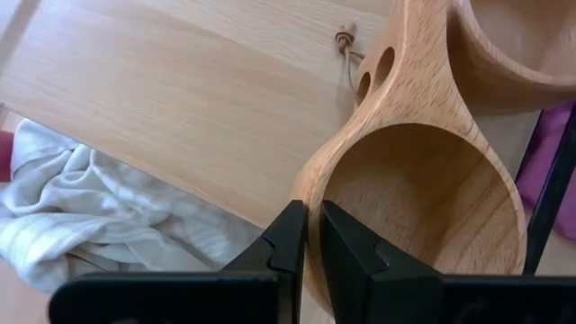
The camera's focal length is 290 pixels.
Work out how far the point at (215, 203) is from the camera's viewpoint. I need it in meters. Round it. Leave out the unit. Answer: 0.19
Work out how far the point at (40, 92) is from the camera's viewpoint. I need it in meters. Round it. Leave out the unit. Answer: 0.20
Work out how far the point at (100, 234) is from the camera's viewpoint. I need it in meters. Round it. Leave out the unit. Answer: 0.25
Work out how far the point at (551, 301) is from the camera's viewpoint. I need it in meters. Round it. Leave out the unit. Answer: 0.04
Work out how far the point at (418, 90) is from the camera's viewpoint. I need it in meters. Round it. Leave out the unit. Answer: 0.10
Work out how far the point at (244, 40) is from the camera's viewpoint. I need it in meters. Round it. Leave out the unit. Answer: 0.20
